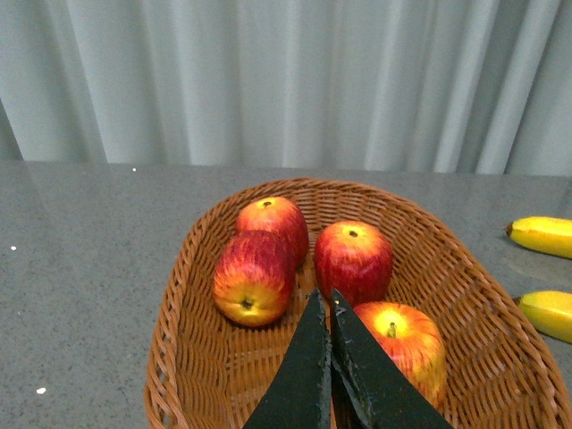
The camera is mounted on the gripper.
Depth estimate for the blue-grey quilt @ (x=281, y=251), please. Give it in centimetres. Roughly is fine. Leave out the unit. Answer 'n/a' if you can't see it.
n/a
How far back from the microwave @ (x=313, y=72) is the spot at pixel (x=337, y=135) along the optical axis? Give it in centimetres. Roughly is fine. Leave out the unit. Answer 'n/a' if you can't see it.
n/a
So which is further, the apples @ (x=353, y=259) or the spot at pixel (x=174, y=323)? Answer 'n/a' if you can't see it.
apples @ (x=353, y=259)
